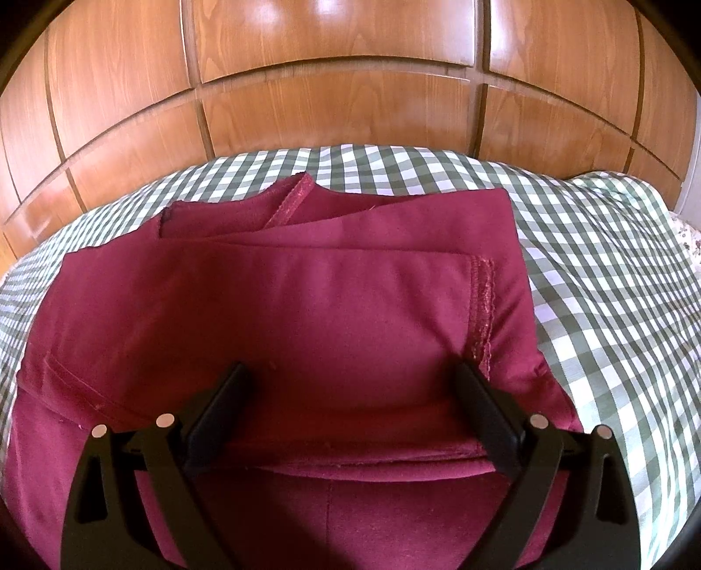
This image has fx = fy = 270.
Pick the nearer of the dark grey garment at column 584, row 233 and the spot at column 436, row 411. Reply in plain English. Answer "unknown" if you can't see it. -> unknown
At which pixel can you see any garment, and how far away, in cm? Answer "unknown" if you can't see it. -> column 307, row 316, 12 centimeters
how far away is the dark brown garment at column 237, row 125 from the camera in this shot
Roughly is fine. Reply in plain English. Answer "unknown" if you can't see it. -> unknown
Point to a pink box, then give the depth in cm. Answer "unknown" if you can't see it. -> unknown
distance camera the spot at column 342, row 140
Roughly is fine. Reply in plain English. -> 31 centimeters.
the spot at column 272, row 198 further from lens than the spot at column 286, row 353
Write 1 for yes and 0 for no. -> 1
